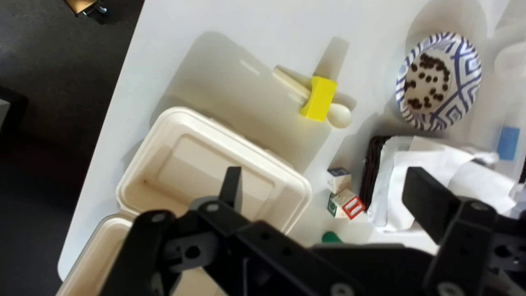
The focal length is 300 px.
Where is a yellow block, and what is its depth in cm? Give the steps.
Pixel: (319, 99)
Edges: (311, 119), (325, 78)
Apparent size = sqrt((325 - 311)^2 + (119 - 78)^2) = 43 px
True size: about 5.9 cm
Distance from the camera = focal length * true size / apparent size = 300 * 5.9 / 43 = 41.2 cm
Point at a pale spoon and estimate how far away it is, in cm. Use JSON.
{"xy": [339, 116], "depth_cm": 46.8}
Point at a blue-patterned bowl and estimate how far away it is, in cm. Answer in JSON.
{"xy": [464, 78], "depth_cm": 49.0}
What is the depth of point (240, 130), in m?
0.440
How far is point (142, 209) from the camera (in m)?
0.391
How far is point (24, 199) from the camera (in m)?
0.662
